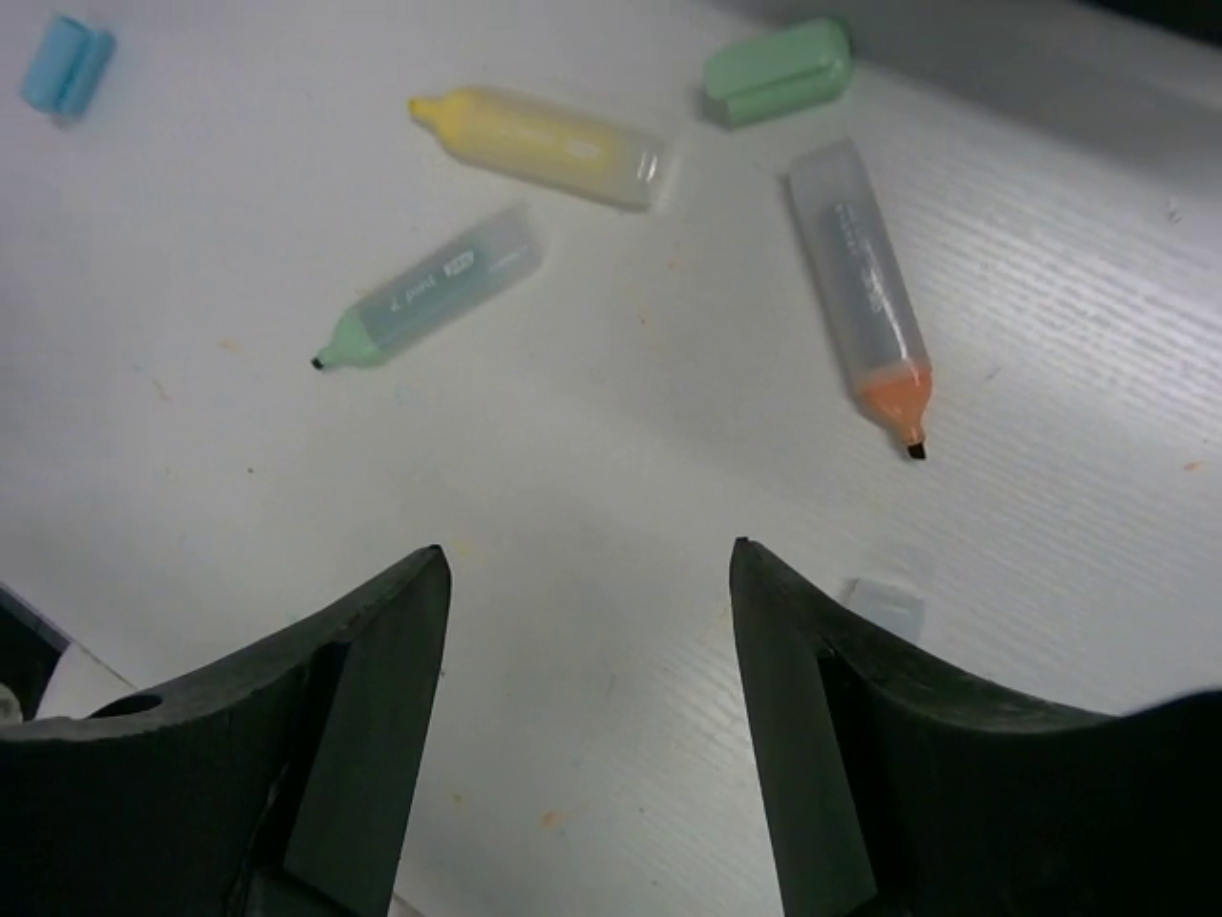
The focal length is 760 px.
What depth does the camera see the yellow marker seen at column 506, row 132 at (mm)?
Approx. 263 millimeters.
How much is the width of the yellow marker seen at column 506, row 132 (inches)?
Approx. 1.0 inches.
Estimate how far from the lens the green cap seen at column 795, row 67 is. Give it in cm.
Approx. 23.3 centimeters.
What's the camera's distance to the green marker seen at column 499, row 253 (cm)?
Approx. 26.7 centimeters.
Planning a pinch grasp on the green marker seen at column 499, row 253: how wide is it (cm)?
Approx. 2.2 centimeters.
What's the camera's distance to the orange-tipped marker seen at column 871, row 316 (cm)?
Approx. 23.3 centimeters.
